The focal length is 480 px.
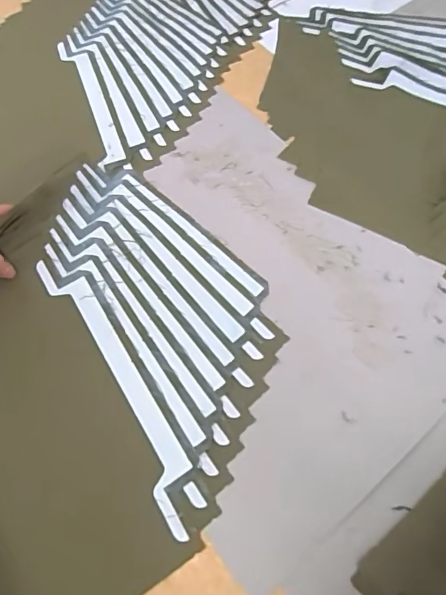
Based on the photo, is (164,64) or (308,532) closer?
(308,532)

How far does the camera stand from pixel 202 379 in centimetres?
50.5

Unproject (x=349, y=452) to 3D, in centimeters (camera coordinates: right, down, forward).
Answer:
(11.6, 14.0, 48.2)

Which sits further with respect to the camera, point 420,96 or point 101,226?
point 420,96

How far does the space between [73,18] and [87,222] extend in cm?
43.5

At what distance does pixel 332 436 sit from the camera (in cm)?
48.8

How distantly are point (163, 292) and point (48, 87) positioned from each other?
1.308 ft

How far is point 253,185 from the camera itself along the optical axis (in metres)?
0.61

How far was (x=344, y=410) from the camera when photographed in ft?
1.64

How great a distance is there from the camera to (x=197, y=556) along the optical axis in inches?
17.56

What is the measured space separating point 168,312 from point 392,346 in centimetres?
24.0

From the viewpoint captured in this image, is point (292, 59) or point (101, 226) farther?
point (292, 59)

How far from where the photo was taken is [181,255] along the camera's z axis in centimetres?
56.3

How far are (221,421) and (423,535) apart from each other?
7.61 inches

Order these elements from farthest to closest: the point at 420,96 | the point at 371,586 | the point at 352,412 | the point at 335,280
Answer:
the point at 420,96 > the point at 335,280 > the point at 352,412 > the point at 371,586

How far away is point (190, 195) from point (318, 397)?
0.926ft

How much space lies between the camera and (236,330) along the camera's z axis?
0.53 m

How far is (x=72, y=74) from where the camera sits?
68.8 cm

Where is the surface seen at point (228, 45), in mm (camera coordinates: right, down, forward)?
(9, -405, 712)

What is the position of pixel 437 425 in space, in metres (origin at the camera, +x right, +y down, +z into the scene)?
(0.203, 0.117, 0.494)

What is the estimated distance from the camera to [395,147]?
24.42 inches

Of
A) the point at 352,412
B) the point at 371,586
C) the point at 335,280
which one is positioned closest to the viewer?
the point at 371,586

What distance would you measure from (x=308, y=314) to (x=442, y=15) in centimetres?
58.5
